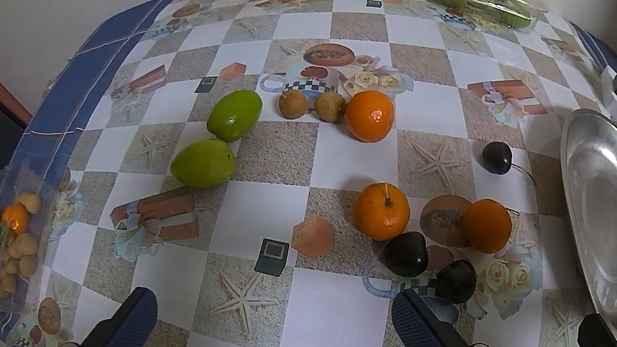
Reading this photo left to right like a line of text, which comes first, the green oval fruit @ (206, 161) or the orange @ (370, 111)?
A) the green oval fruit
B) the orange
-> A) the green oval fruit
Once the picture is rotated 180 degrees, which would have the smaller top-origin y pixel value, the green oval fruit @ (206, 161) or the dark cherry @ (406, 255)?
A) the green oval fruit
B) the dark cherry
-> B) the dark cherry
Seen from the camera, in which direction would pushing the green oval fruit @ (206, 161) sideways never bring it nearer to the orange @ (370, 111): left or right?
A) left
B) right
-> A) left
